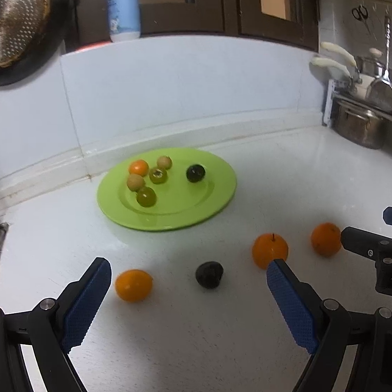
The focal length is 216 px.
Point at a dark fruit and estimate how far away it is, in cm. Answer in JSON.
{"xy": [209, 274], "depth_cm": 19.6}
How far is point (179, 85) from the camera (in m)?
0.384
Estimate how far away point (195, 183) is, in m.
0.347
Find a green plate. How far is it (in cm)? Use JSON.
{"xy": [188, 209], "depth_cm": 29.5}
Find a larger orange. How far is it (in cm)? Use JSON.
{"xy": [326, 239], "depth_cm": 20.6}
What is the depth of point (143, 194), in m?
0.297
